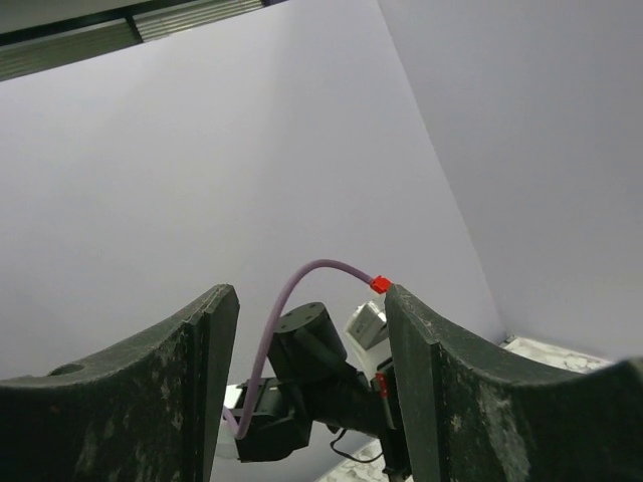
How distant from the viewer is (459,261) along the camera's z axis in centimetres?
98.6

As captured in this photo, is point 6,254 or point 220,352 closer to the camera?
point 220,352

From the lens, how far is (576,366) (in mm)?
813

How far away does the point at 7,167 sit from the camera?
655 millimetres

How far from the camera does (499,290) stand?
995 millimetres

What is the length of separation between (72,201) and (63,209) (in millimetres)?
20

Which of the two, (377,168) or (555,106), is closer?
(555,106)

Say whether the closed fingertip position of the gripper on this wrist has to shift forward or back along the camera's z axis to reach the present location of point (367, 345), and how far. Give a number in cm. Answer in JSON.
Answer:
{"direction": "forward", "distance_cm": 17.0}

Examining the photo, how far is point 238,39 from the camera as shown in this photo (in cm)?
78.7

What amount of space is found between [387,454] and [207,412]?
0.264 m

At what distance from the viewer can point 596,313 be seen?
0.771 m

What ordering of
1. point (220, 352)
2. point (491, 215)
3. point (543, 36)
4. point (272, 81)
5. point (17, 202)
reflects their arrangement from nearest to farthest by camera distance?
point (220, 352), point (543, 36), point (17, 202), point (272, 81), point (491, 215)

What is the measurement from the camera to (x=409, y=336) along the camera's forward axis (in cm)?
10.5

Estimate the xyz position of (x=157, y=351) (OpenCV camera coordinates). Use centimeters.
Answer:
(-3.6, 2.3, 8.4)

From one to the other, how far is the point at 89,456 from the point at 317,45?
2.989 feet

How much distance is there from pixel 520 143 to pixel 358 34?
430mm

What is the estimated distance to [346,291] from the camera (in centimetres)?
87.2

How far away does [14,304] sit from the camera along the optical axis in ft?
2.163

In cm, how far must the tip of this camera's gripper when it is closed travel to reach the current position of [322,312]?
23.8

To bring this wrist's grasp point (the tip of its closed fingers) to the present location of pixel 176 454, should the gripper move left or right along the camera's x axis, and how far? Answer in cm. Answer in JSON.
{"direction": "left", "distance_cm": 2.8}

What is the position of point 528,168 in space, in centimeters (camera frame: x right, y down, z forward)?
(39.3, -14.6, 75.1)

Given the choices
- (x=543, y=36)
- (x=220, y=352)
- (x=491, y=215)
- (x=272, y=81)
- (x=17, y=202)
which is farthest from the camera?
(x=491, y=215)

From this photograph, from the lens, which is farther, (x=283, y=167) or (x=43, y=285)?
(x=283, y=167)

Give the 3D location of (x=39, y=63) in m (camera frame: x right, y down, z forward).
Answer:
(-1.617, -1.023, 2.207)

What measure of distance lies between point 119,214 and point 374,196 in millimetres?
524

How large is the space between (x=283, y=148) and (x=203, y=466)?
76.2 cm

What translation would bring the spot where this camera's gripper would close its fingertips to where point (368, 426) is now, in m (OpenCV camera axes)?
(0.045, 0.143, 0.200)
